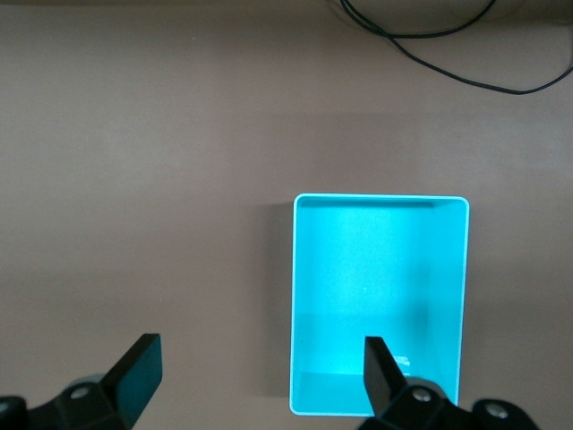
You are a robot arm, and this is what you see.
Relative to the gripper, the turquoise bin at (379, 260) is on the right.
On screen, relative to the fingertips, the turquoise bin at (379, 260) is higher.
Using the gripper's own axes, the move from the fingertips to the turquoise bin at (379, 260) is 0.166 m to the right, 0.062 m down and 0.411 m forward.
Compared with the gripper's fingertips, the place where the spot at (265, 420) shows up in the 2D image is lower.
